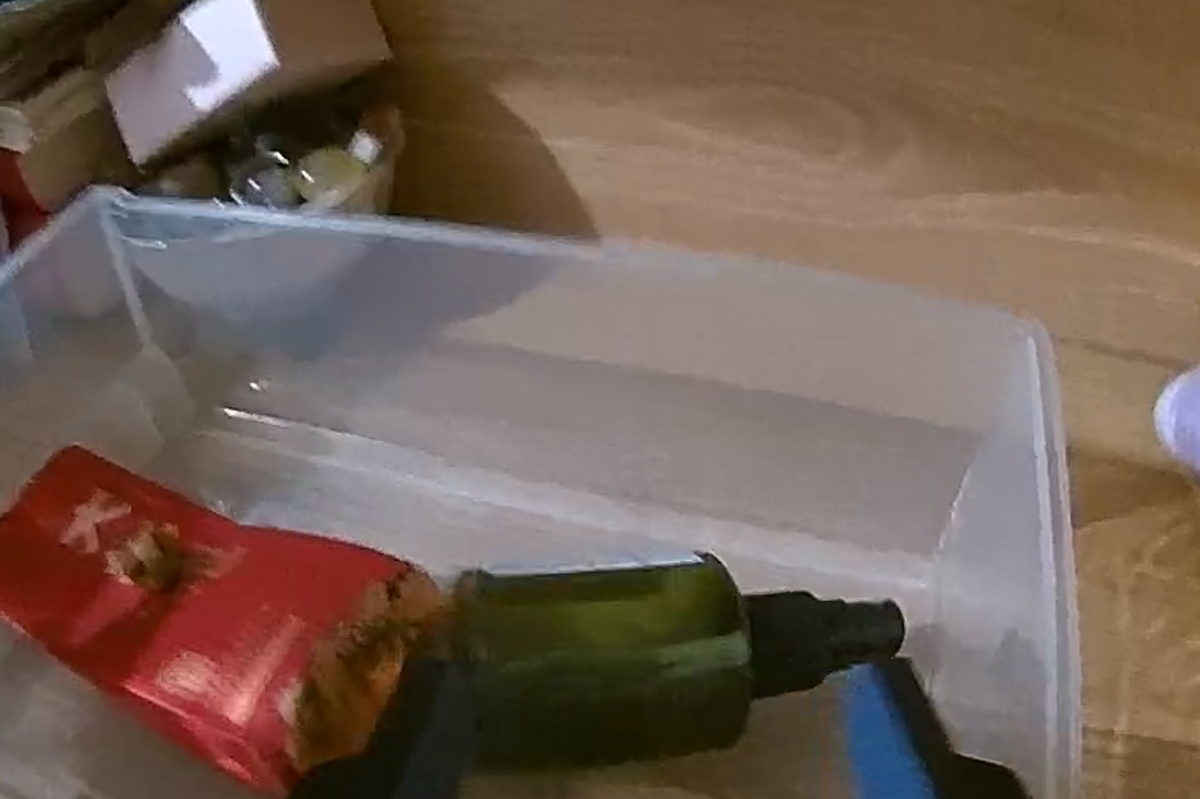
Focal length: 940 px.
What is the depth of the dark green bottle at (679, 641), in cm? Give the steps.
Physical span: about 3.7 cm
Edge pixels: (674, 560), (687, 751)
Span in pixels = sqrt((687 - 674)^2 + (751 - 560)^2) = 191 px
Depth = focal length * physical span / span in pixels = 940 * 3.7 / 191 = 18.2 cm
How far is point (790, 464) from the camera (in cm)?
23.4
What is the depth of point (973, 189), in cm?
28.9
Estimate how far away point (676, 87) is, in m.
0.297
